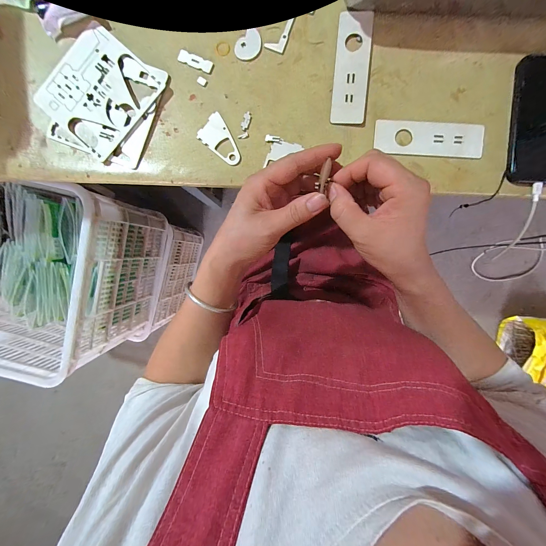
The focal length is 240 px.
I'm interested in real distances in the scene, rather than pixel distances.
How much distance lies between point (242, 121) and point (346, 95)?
0.490 ft

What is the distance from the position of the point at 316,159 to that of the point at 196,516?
0.924 feet

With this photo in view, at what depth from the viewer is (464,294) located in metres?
1.036

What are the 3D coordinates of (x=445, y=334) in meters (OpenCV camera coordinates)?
(0.190, 0.068, 0.262)

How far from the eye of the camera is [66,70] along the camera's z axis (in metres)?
0.344

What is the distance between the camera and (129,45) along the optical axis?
1.101 feet

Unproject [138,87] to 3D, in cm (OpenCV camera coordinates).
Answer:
(-19.3, -26.6, 34.2)

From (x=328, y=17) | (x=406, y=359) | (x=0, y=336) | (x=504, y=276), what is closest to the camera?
(x=406, y=359)

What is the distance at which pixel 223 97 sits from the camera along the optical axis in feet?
1.114

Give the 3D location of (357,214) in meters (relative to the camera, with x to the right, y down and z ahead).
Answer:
(0.077, -0.054, 0.217)

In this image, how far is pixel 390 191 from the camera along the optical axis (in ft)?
0.670

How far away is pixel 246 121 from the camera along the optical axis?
339mm

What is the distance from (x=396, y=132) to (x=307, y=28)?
0.630 feet

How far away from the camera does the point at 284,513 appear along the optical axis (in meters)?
0.136

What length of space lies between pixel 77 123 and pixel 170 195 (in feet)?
2.447

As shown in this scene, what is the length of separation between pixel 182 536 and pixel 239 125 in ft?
1.348

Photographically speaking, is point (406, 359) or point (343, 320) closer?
point (406, 359)

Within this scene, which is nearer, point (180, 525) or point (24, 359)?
point (180, 525)

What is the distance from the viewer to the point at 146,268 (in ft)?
2.425

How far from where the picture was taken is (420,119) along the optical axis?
33.1 centimetres

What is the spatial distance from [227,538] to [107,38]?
0.560 meters

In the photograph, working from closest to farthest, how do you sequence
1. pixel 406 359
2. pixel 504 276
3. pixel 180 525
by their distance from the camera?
pixel 180 525 < pixel 406 359 < pixel 504 276

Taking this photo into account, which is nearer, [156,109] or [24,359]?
[156,109]
